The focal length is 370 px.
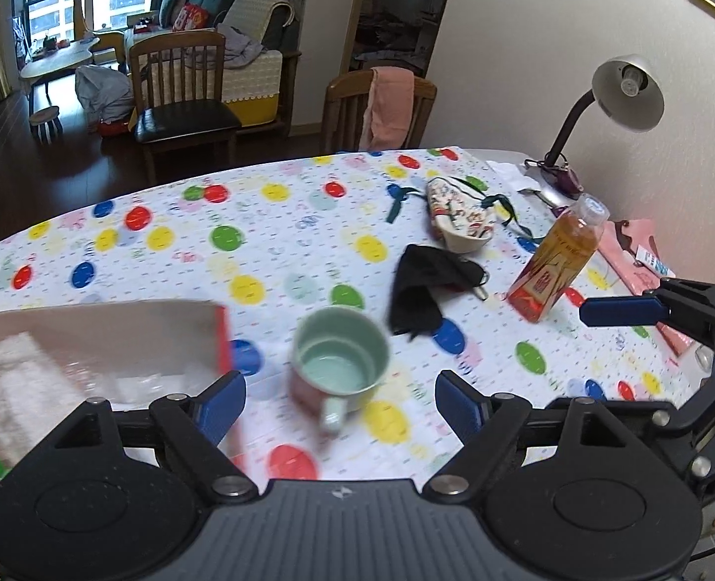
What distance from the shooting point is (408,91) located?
108.9cm

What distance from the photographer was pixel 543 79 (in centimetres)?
81.1

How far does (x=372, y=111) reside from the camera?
3.652ft

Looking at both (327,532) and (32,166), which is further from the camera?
(32,166)

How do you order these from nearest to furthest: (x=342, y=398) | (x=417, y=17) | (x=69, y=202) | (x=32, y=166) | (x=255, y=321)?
(x=342, y=398) → (x=255, y=321) → (x=69, y=202) → (x=32, y=166) → (x=417, y=17)

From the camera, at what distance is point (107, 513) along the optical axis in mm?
42

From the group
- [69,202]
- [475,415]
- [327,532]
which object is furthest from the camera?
[69,202]

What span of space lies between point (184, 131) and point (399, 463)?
1.419 metres

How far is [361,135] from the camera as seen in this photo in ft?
3.837

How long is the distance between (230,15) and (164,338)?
8.016 ft

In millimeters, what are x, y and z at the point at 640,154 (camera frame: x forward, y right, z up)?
(667, 696, 330)

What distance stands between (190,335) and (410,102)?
1107mm

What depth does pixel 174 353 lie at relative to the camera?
30.3 cm

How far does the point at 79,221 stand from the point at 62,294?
0.144m

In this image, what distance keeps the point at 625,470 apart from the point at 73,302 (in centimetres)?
49.7

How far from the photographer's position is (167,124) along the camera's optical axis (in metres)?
1.279

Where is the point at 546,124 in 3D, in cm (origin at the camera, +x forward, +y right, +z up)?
(86.3, 52.9, 45.8)

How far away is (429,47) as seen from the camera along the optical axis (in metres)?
2.717

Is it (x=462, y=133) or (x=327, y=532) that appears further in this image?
(x=462, y=133)

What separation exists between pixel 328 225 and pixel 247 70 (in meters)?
1.529

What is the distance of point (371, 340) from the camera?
34.4 cm

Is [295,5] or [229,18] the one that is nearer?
[295,5]

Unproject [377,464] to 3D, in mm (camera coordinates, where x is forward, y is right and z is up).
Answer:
(320, 19, -162)
